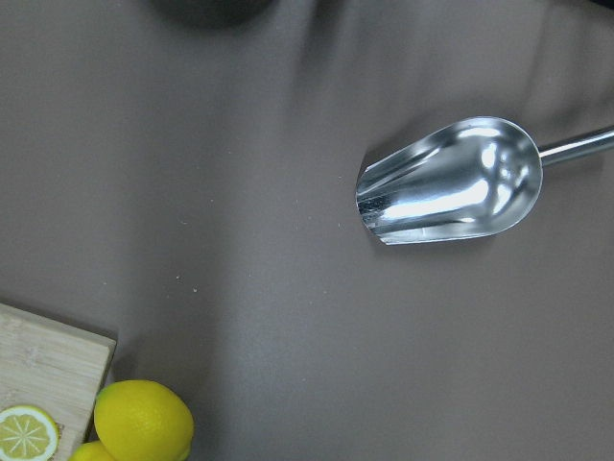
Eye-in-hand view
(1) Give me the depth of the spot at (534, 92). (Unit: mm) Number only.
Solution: 392
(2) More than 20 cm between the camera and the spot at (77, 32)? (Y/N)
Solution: Y.
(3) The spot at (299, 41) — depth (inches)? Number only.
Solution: 14.8
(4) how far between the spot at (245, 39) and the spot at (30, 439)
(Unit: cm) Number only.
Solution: 39.9
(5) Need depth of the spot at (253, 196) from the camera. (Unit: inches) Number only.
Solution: 15.5
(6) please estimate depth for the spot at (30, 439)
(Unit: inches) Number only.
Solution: 15.5
